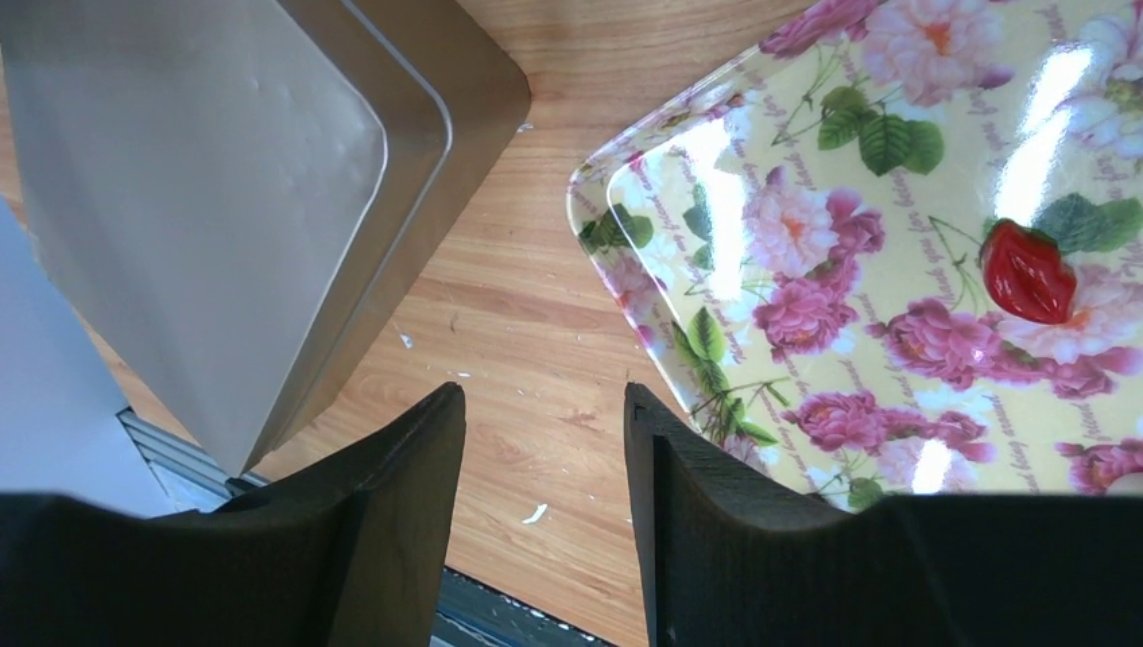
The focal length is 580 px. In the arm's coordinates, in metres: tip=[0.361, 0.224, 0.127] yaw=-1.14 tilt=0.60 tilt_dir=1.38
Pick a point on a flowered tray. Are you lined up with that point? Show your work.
Flowered tray: pixel (787, 209)
Where the gripper would land, going straight down: (679, 255)
Offset right in the image ≈ 0.036 m
Offset up in the image ≈ 0.025 m
Image right, in the arm's axes = (cos(yaw), sin(yaw)) = (cos(-1.14), sin(-1.14)) = (0.418, -0.909)
Image up, in the arm's axes = (-sin(yaw), cos(yaw)) = (0.909, 0.418)
Move = offset right × image right + offset up × image up = 0.036 × (0.418, -0.909) + 0.025 × (0.909, 0.418) = (0.038, -0.022) m
New position = tip + move = (0.361, 0.224) + (0.038, -0.022) = (0.399, 0.202) m
Length of the move = √(0.038² + (-0.022)²) = 0.044 m
Lined up (within 0.02 m)? 0.044 ≥ 0.02, so no
